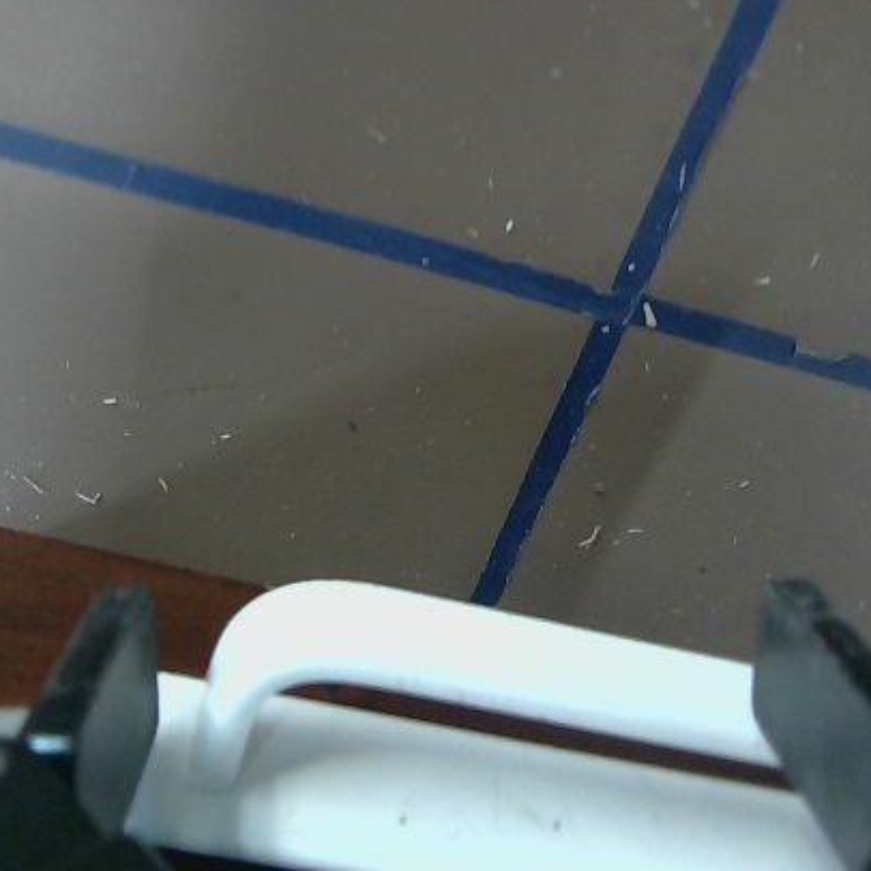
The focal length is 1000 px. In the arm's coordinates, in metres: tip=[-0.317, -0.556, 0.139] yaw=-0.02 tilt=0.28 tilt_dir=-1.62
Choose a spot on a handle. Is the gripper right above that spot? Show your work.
Handle: at (352, 633)
Spot straight below the gripper: (454, 596)
Gap right in the picture ~ -0.016 m
Gap up in the picture ~ 0.003 m
Picture right, in the arm's axes = (cos(yaw), sin(yaw)) = (cos(-0.02), sin(-0.02)) = (1.000, -0.020)
Picture up, in the arm's axes = (-sin(yaw), cos(yaw)) = (0.020, 1.000)
Move = gap right * picture right + gap up * picture up = -0.016 * (1.000, -0.020) + 0.003 * (0.020, 1.000) = (-0.016, 0.003) m
New position = tip + move = (-0.317, -0.556) + (-0.016, 0.003) = (-0.333, -0.553) m
Length of the move = sqrt((-0.016)**2 + 0.003**2) = 0.016 m
Lined up (within 0.02 m)? 0.016 < 0.02, so yes
